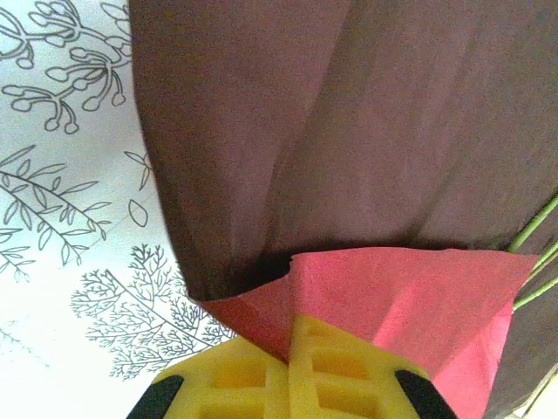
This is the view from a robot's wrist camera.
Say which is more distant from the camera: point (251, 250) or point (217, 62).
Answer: point (251, 250)
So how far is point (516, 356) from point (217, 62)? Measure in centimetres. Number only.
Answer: 42.3
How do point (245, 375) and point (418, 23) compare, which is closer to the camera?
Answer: point (245, 375)
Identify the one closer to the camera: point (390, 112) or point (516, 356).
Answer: point (390, 112)
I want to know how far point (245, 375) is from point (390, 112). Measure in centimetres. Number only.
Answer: 11.6
